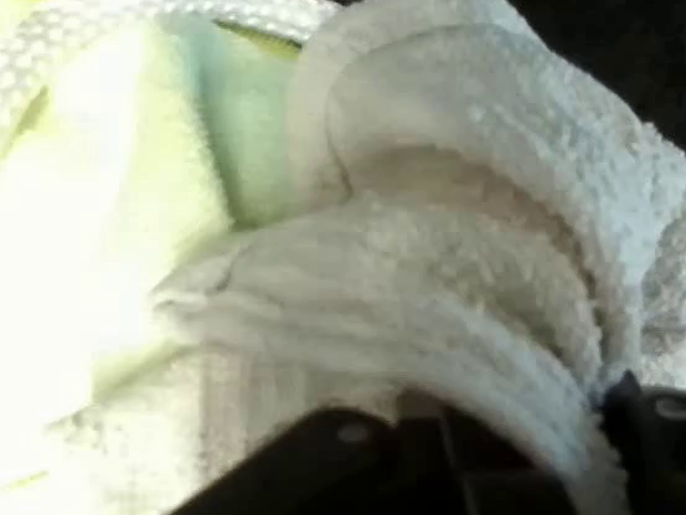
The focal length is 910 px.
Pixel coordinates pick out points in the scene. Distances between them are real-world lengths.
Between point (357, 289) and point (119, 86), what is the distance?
0.097 meters

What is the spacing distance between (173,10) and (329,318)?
0.345ft

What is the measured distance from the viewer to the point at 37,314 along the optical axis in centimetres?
20.5

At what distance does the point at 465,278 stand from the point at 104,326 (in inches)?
3.62

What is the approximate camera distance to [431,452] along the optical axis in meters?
0.123

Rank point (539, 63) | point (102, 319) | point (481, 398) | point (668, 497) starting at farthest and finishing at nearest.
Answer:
1. point (102, 319)
2. point (539, 63)
3. point (481, 398)
4. point (668, 497)

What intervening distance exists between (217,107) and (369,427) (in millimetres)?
112

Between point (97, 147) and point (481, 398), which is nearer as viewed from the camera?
point (481, 398)

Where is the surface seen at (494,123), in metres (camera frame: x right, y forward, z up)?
(0.024, 0.145, 0.021)

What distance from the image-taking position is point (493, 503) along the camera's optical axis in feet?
0.324

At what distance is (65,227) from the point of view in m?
0.205

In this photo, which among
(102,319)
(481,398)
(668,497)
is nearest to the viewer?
(668,497)

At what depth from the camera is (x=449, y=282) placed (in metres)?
0.138

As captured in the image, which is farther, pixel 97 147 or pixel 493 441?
pixel 97 147

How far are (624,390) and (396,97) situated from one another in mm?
61

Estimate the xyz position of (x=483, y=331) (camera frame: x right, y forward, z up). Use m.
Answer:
(0.020, 0.132, -0.011)

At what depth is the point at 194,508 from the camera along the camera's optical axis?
0.105 meters

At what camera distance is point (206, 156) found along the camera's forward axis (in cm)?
20.0

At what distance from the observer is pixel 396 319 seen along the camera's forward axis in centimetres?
13.6

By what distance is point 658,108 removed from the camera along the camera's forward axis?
0.878 feet

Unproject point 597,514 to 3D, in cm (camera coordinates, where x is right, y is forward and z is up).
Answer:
(3.4, 12.1, -3.4)

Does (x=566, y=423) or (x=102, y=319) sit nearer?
(x=566, y=423)

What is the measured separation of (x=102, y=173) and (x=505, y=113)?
10.0 cm
